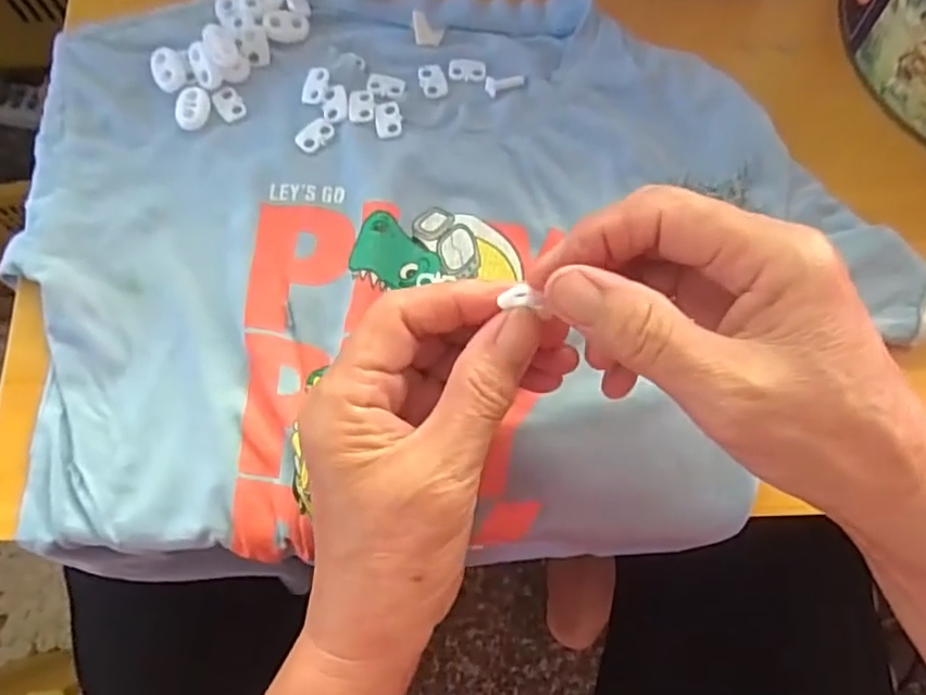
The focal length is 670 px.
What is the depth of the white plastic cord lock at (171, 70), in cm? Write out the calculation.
Endpoints: (168, 47), (168, 93)
True size ≈ 2.2 cm
Apparent size = 93 - 47 = 46 px
Depth = focal length · true size / apparent size = 670 · 2.2 / 46 = 32.0 cm
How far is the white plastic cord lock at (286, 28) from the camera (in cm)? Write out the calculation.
Endpoints: (262, 25), (309, 25)
True size ≈ 2.4 cm
Apparent size = 309 - 262 = 47 px
Depth = focal length · true size / apparent size = 670 · 2.4 / 47 = 34.2 cm
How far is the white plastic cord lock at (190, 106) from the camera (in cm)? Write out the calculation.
Endpoints: (192, 86), (192, 131)
True size ≈ 2.2 cm
Apparent size = 131 - 86 = 45 px
Depth = focal length · true size / apparent size = 670 · 2.2 / 45 = 32.8 cm
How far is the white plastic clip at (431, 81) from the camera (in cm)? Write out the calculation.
Endpoints: (432, 64), (432, 99)
True size ≈ 1.7 cm
Apparent size = 99 - 64 = 35 px
Depth = focal length · true size / apparent size = 670 · 1.7 / 35 = 32.5 cm
